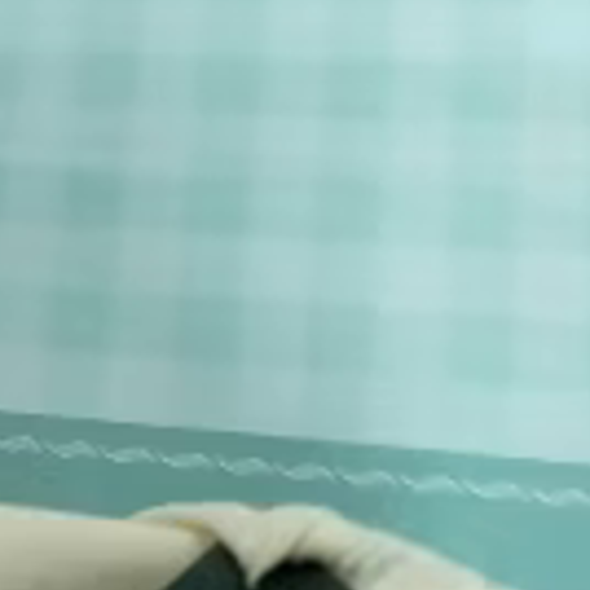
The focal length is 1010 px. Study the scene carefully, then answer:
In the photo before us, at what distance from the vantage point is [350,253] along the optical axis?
0.600 metres

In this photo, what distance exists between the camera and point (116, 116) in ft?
2.097

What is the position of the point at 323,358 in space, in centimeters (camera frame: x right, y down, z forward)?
(1.6, 3.7, 58.5)

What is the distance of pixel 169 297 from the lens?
60.3cm

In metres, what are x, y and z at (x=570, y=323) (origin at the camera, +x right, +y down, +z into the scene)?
(0.155, 0.017, 0.577)

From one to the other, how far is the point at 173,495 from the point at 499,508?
0.598 feet

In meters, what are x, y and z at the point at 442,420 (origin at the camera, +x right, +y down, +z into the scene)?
(0.083, 0.071, 0.569)

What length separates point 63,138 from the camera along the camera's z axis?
2.094 feet

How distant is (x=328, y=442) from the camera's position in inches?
22.49

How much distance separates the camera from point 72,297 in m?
0.609

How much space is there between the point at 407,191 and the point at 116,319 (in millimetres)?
189

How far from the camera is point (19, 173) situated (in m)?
0.635

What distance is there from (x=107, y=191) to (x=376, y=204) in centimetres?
16.6

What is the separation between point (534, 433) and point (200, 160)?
0.843 feet

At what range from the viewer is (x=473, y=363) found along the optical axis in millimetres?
576

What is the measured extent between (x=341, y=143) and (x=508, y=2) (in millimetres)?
134

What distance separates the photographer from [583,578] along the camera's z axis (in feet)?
1.755
